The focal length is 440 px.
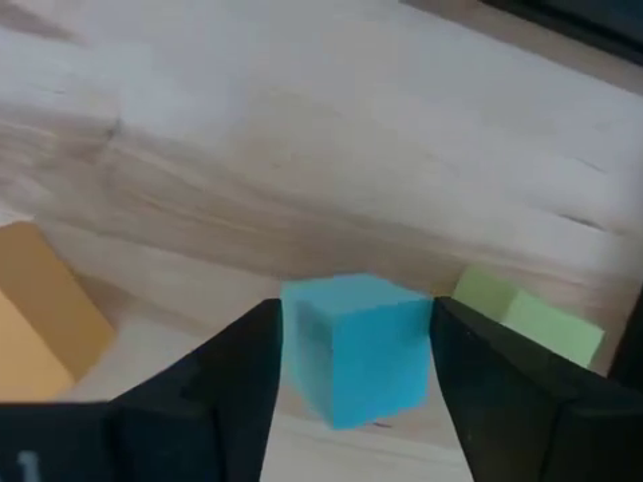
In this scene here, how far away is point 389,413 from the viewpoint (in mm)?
107

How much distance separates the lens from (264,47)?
0.120 m

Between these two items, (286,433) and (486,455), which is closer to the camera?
(486,455)

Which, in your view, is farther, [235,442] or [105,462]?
[235,442]

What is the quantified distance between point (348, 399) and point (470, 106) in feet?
0.297

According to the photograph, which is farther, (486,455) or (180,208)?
(180,208)

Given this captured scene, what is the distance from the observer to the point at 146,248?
4.92 inches

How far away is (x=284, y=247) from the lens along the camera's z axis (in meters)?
0.130

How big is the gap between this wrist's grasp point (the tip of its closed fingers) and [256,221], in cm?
4.2

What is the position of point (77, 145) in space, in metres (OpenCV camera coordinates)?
(-0.067, -0.026, 0.118)

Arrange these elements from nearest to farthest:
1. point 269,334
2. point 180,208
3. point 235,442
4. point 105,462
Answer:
point 105,462
point 235,442
point 269,334
point 180,208

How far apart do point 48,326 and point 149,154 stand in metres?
0.051

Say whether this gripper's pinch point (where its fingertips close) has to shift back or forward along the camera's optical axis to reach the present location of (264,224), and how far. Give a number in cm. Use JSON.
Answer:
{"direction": "forward", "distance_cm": 1.9}

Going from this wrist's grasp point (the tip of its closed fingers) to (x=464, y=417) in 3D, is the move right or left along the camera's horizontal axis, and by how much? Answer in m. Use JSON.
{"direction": "right", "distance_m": 0.019}

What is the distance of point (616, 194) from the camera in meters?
0.139

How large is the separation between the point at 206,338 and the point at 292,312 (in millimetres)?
33

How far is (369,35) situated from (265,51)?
0.029m

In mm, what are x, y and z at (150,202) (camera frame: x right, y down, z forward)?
(-49, -11, 123)

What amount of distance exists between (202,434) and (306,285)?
0.073 metres

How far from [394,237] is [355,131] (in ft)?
0.111

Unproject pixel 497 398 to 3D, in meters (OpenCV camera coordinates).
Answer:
(0.030, 0.027, 0.074)

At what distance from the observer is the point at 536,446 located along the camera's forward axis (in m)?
0.063

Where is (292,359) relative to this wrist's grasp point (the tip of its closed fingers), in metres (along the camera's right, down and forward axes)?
(-0.018, 0.013, 0.008)

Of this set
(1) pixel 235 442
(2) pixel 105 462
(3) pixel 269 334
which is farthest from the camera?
(3) pixel 269 334

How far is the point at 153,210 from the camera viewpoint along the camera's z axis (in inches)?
4.86

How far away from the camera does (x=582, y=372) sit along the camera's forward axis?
6.7 cm

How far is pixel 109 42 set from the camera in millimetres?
115
